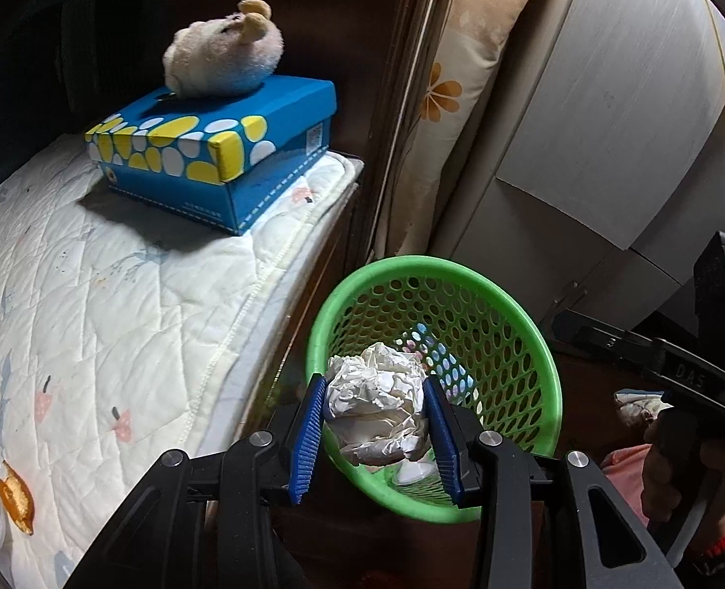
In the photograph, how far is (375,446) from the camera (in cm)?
10.5

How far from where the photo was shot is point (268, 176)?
21.9 centimetres

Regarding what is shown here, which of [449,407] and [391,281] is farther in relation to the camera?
[391,281]

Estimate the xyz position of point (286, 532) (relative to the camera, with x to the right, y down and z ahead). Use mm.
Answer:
(-179, 539, 517)

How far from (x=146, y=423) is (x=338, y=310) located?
0.178 m

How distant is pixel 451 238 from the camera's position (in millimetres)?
732

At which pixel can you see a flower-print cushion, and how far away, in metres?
(451,95), 0.472 metres

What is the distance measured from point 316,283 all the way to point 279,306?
0.318 ft

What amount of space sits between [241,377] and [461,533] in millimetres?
741

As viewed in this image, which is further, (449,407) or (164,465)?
(449,407)

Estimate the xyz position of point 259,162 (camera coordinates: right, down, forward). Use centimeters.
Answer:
(-7.5, -9.7, 19.8)

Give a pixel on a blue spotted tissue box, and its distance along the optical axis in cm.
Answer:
(210, 154), 15.3 cm

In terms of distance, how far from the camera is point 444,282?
1.129ft

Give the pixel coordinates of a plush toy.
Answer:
(222, 56)

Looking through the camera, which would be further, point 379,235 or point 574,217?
point 379,235

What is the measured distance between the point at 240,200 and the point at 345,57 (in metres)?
0.181

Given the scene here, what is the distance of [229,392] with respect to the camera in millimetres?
160

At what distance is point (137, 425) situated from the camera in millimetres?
130

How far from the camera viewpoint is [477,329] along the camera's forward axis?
0.376 meters

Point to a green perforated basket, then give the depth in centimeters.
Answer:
(471,277), 33.5 centimeters

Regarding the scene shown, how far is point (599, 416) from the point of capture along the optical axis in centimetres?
77.0
